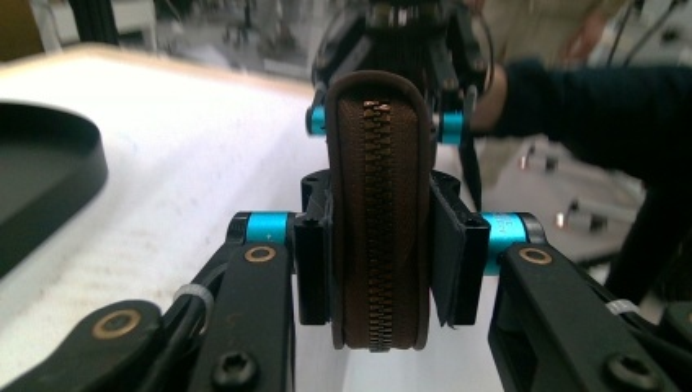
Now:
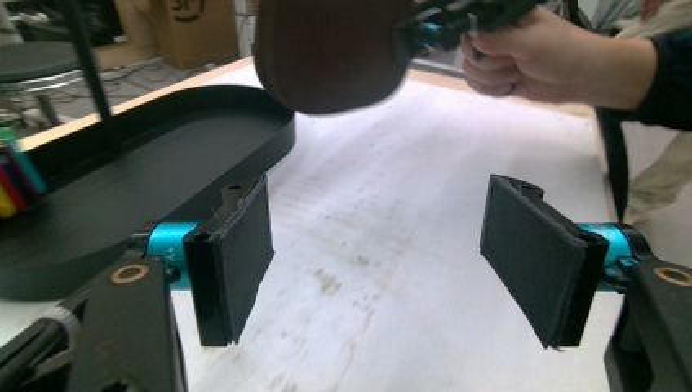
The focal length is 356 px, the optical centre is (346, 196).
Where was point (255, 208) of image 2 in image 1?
on the gripper
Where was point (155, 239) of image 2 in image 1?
on the gripper
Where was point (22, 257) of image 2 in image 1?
out of view
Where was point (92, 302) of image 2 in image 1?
on the gripper
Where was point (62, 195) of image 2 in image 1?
out of view
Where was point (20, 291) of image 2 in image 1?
out of view
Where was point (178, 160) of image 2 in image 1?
out of view
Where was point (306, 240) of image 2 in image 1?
hidden
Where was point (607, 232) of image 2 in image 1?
on the gripper
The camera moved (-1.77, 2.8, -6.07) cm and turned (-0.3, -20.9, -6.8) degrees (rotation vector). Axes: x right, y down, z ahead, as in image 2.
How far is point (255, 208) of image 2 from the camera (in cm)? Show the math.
In image 1: it moves with the camera, so can't triangulate
Depth by eye ~ 9.4 cm
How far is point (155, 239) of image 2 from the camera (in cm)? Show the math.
In image 1: it moves with the camera, so can't triangulate
Depth by eye ~ 8.2 cm
